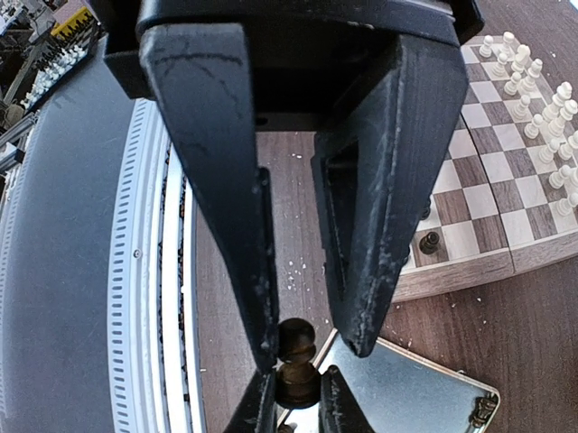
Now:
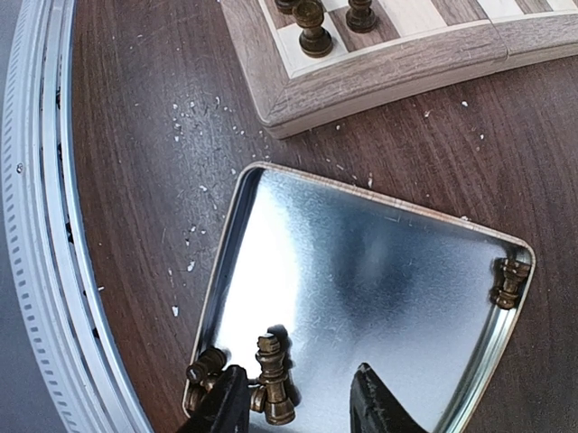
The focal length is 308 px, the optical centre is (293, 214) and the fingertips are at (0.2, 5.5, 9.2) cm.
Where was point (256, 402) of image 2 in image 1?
out of view
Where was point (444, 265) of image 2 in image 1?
[443, 397]
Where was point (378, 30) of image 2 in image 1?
[437, 253]
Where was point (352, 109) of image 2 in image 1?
[409, 298]
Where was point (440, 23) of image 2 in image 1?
[476, 250]
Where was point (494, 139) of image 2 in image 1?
[492, 323]
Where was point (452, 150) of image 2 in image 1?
[464, 329]
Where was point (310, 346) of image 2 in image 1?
out of view
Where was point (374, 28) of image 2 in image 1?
[435, 252]
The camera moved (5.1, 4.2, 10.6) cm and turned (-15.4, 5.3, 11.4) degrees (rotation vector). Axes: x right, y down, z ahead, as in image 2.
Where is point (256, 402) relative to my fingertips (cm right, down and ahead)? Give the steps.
Match in image 1: out of view, so can't triangulate
Depth ~ 14.9 cm
Right of the camera ~ -2.0 cm
Down from the camera ~ 10.6 cm
Offset = (right, down, depth) - fingertips = (-2.0, 10.6, 14.9) - (0.2, 5.5, 9.2) = (-2.2, 5.1, 5.7) cm
Would closing now pinch that exact spot? no
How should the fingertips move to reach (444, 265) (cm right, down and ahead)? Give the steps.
Match in image 1: (443, 397)
Lens distortion: too large to triangulate
Depth ~ 14.9 cm
Right of the camera ~ 8.1 cm
Down from the camera ~ 2.7 cm
Offset = (right, down, depth) - fingertips = (8.1, 2.7, 14.9) - (0.2, 5.5, 9.2) = (7.9, -2.8, 5.7) cm
Would closing now pinch that exact spot? no
